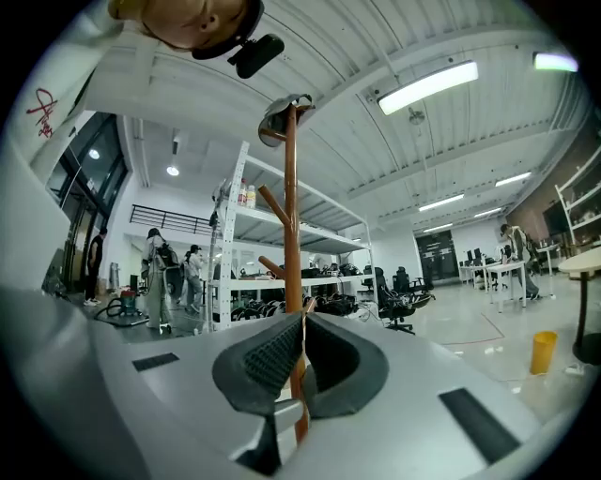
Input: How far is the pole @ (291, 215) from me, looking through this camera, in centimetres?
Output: That's 28.0 centimetres.
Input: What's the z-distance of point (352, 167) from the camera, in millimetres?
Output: Depth: 2294 millimetres.
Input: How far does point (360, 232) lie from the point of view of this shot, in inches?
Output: The camera is 208.5 inches from point (360, 232).
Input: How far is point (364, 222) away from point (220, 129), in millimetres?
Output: Looks like 2349 millimetres.
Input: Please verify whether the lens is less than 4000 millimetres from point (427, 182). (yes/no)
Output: Yes
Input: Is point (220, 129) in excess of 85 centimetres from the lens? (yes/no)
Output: Yes
